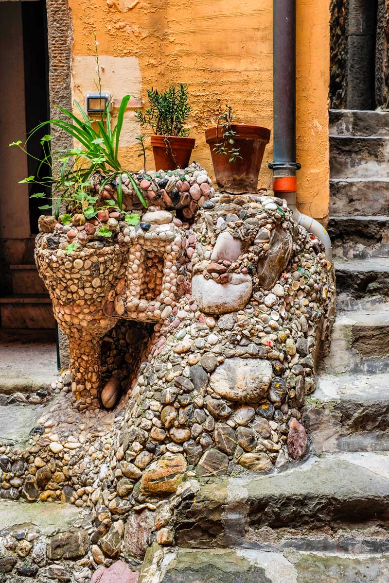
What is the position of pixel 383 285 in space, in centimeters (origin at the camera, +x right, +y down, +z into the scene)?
(110, -3, 309)

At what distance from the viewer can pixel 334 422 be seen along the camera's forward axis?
7.89 feet

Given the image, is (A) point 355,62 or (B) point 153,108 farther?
(A) point 355,62

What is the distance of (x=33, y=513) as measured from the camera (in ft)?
8.36

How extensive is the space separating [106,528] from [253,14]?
2.76 m

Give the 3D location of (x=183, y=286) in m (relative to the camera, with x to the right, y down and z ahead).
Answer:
(-0.05, -0.02, 2.58)

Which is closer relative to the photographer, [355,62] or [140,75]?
[140,75]

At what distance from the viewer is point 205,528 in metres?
2.01

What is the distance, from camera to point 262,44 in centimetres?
301

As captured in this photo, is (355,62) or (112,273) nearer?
(112,273)

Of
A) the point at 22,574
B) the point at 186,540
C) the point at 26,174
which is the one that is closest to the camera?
the point at 186,540

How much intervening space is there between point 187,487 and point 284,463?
42cm

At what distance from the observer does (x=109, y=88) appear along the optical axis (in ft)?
9.95

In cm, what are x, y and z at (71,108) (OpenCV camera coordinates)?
(-72, -107, 312)

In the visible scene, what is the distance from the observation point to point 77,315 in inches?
102

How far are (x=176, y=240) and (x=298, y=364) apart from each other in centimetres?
80

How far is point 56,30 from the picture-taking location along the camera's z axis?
3020 millimetres

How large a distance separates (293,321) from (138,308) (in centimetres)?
75

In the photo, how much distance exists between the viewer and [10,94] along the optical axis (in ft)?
18.6

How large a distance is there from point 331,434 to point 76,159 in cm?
174

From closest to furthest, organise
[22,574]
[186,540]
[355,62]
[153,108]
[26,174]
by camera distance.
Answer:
[186,540], [22,574], [153,108], [26,174], [355,62]

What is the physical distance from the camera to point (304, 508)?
2.03 metres

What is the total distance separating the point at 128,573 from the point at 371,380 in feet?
4.65
